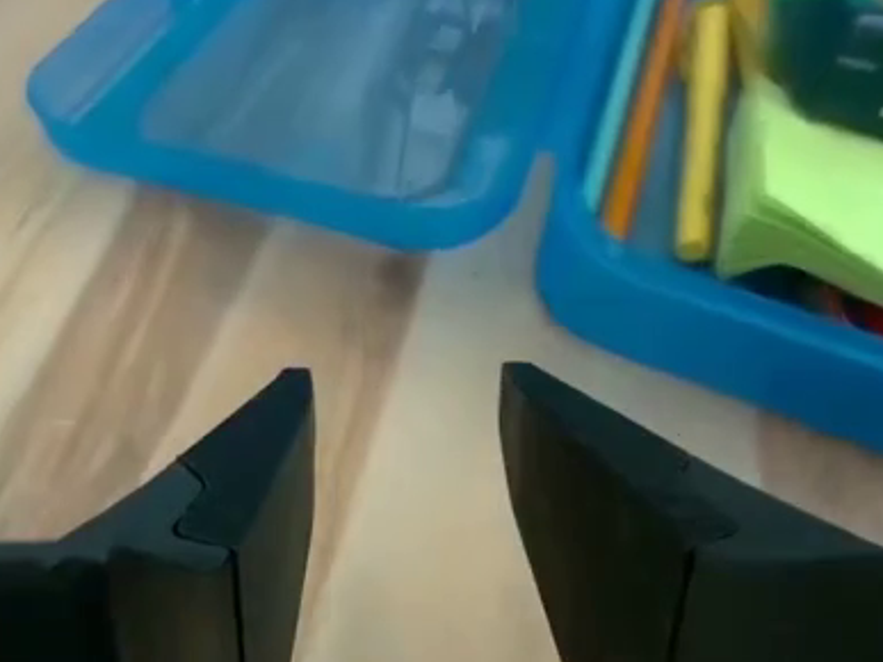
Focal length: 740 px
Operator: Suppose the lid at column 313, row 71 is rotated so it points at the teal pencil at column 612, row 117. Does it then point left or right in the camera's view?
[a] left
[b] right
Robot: b
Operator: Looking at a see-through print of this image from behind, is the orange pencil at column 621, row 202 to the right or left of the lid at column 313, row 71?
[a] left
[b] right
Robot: a
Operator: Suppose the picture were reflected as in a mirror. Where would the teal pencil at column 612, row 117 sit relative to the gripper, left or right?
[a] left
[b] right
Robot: a
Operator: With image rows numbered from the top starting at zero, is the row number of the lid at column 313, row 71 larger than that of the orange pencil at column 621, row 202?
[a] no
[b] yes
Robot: a
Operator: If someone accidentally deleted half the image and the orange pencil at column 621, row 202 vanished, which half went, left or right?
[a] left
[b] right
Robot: b
